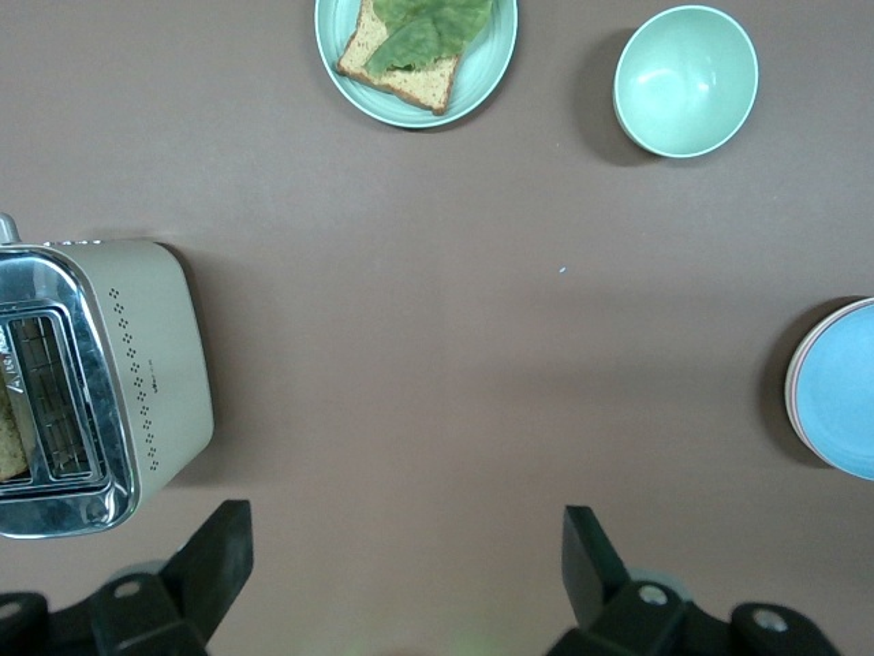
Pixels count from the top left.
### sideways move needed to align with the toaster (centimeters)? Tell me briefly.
Roughly 27 centimeters to the left.

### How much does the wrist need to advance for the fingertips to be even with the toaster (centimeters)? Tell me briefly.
Close to 27 centimeters.

